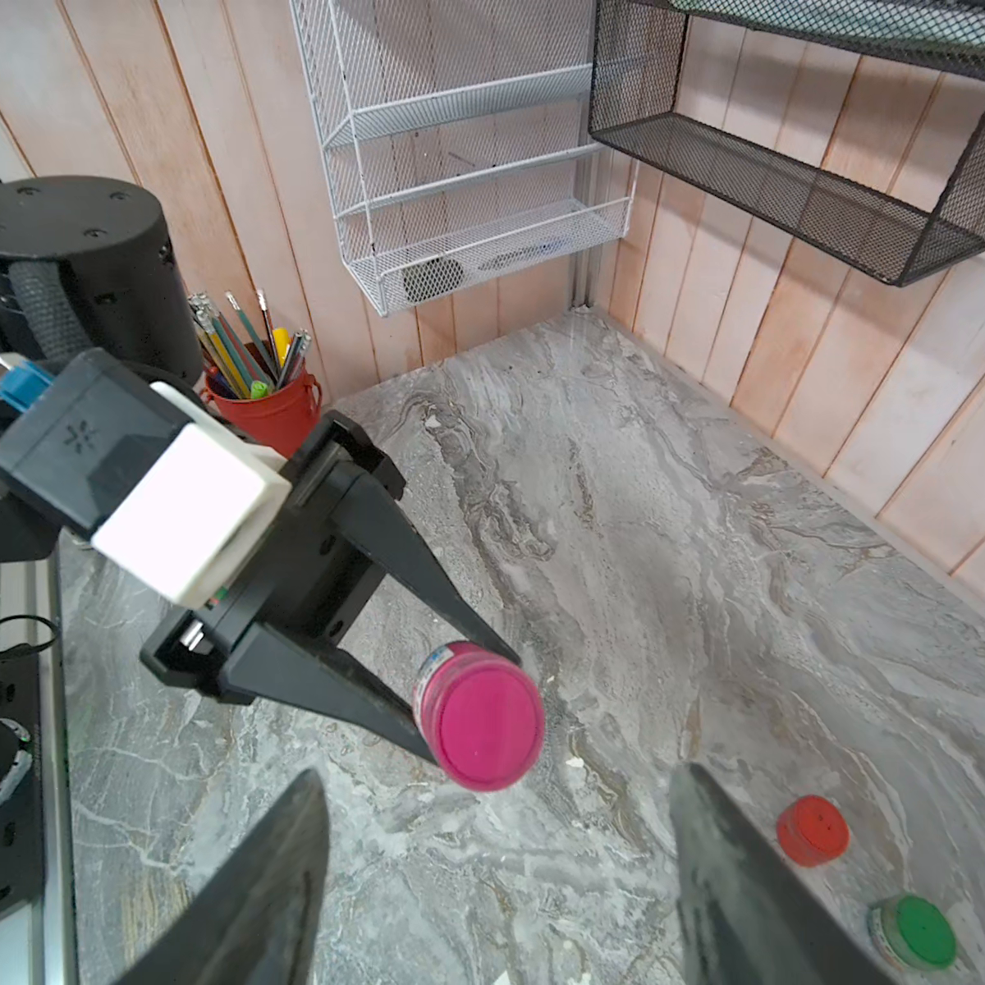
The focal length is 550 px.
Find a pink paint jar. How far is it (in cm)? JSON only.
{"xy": [474, 699], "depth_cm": 15.2}
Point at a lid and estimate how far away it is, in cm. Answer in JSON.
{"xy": [923, 925], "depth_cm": 31.9}
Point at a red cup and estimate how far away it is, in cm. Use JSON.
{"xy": [283, 408], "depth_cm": 54.0}
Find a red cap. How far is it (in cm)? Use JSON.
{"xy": [813, 832], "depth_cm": 35.1}
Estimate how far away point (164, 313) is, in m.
0.184
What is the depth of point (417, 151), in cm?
61.2
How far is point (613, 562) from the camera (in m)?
0.530
